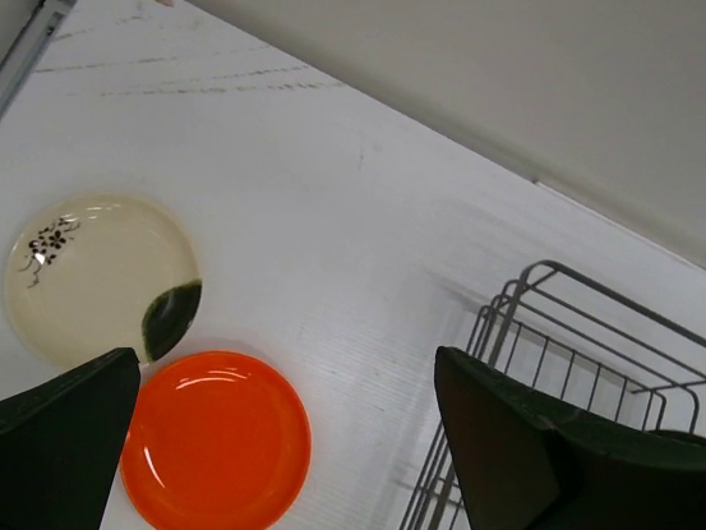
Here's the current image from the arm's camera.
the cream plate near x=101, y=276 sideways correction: 0.16 metres left
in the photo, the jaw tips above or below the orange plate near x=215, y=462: above
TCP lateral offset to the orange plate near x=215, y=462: 0.06 metres left
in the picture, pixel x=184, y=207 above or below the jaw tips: above
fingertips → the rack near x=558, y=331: 0.43 metres
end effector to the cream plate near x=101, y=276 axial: 0.20 metres
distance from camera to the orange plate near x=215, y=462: 0.40 metres
